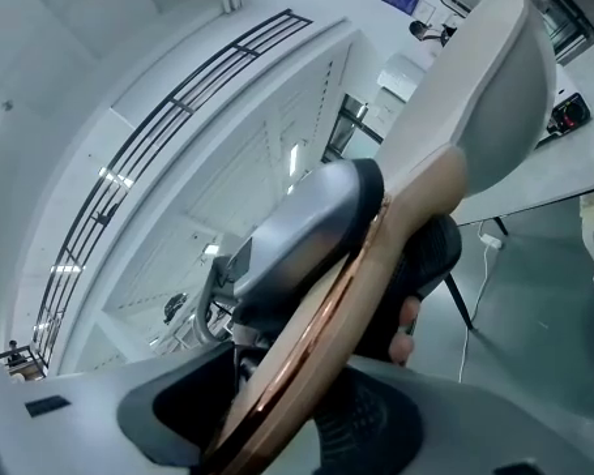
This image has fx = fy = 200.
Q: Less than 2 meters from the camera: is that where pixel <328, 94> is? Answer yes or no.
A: no
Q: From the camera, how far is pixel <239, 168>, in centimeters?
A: 279.9 centimeters or so.
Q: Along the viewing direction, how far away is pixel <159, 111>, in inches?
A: Estimated at 71.3 inches.
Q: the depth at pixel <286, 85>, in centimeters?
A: Somewhere near 186.3 centimeters.
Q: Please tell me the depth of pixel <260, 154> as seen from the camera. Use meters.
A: I'd estimate 3.056 meters.
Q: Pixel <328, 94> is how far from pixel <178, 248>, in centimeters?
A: Looks like 384.8 centimeters.
